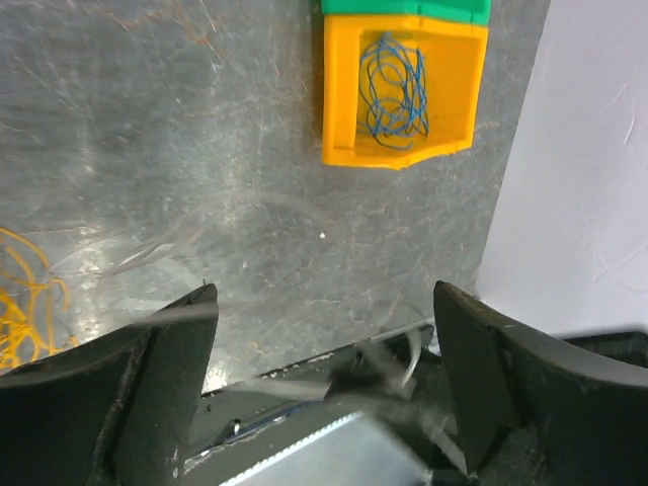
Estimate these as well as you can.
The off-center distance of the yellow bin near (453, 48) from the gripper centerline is 132 millimetres to the right.
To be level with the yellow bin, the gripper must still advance 338 millimetres.
